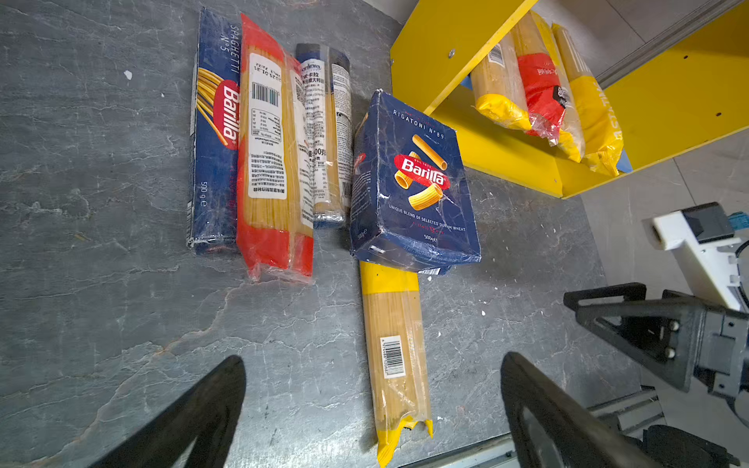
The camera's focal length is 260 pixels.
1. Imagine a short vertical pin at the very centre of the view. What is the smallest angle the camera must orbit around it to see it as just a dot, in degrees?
34
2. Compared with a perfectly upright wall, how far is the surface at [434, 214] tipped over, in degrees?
81
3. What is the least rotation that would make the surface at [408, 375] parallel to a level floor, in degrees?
9
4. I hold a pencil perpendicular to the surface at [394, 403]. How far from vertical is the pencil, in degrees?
34
